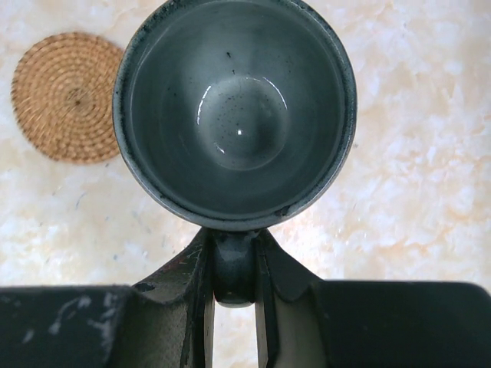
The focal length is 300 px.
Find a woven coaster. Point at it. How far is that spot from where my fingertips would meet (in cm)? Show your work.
Where the fingertips would meet: pixel (237, 227), depth ≈ 14.9 cm
Woven coaster: pixel (65, 74), depth ≈ 24.4 cm
Forward = object depth − fingertip depth = 24.4 − 14.9 = 9.5 cm
Right of the fingertips ≈ -14.4 cm
Down from the fingertips ≈ -11.2 cm
Straight-line distance = √(forward² + right² + down²) = √(9.5² + (-14.4)² + (-11.2)²) = 20.6 cm
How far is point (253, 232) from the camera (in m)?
0.12
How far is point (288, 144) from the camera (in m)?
0.13
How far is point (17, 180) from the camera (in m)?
0.25
